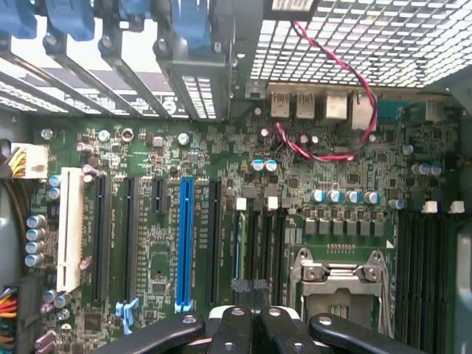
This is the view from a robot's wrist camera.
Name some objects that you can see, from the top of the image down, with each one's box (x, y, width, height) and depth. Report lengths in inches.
1. blue plastic latch: [45, 0, 49, 41]; 3.8 in
2. blue plastic latch: [172, 0, 39, 49]; 3.8 in
3. cylindrical capacitor: [251, 159, 13, 13]; 8.3 in
4. white expansion slot: [57, 167, 27, 125]; 8.0 in
5. cylindrical capacitor: [48, 175, 12, 12]; 8.1 in
6. black RAM slot: [91, 176, 20, 126]; 8.2 in
7. blue expansion slot: [175, 178, 20, 135]; 8.2 in
8. black expansion slot: [122, 178, 17, 124]; 8.2 in
9. black RAM slot: [206, 181, 15, 124]; 8.3 in
10. cylindrical capacitor: [327, 190, 14, 13]; 8.4 in
11. cylindrical capacitor: [364, 192, 15, 12]; 8.4 in
12. cylindrical capacitor: [27, 215, 19, 14]; 8.1 in
13. cylindrical capacitor: [26, 228, 20, 13]; 8.1 in
14. cylindrical capacitor: [25, 241, 19, 13]; 8.1 in
15. cylindrical capacitor: [24, 254, 20, 13]; 8.1 in
16. cylindrical capacitor: [78, 256, 14, 15]; 8.1 in
17. cylindrical capacitor: [43, 289, 15, 14]; 8.1 in
18. cylindrical capacitor: [54, 293, 18, 16]; 8.1 in
19. cylindrical capacitor: [35, 330, 22, 20]; 8.3 in

